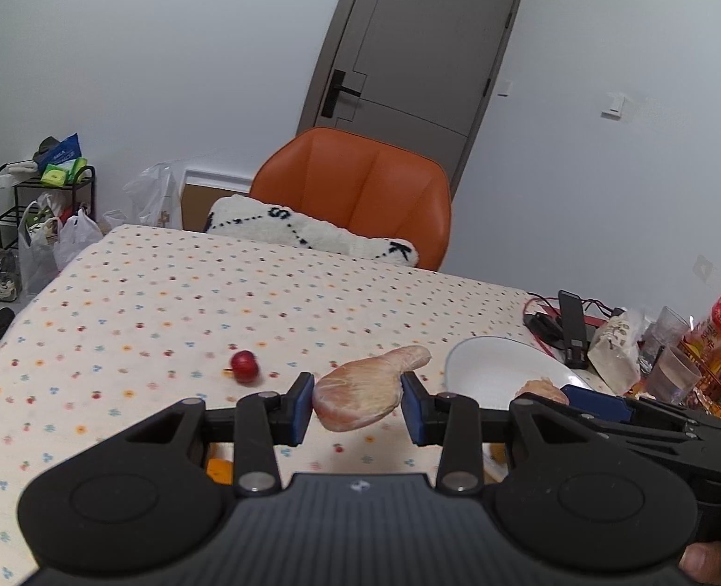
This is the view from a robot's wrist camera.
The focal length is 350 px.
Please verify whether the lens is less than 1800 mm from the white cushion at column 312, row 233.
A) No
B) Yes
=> B
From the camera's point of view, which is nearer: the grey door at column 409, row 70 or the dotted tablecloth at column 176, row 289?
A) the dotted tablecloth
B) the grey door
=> A
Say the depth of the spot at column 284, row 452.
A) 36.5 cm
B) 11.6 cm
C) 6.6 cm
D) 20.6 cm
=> D
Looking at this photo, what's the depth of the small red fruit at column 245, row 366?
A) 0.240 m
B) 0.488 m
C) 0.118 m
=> A
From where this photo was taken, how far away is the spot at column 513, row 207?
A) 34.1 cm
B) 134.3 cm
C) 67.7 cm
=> B
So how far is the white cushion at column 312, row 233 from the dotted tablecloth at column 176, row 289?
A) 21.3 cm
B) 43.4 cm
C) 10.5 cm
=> B
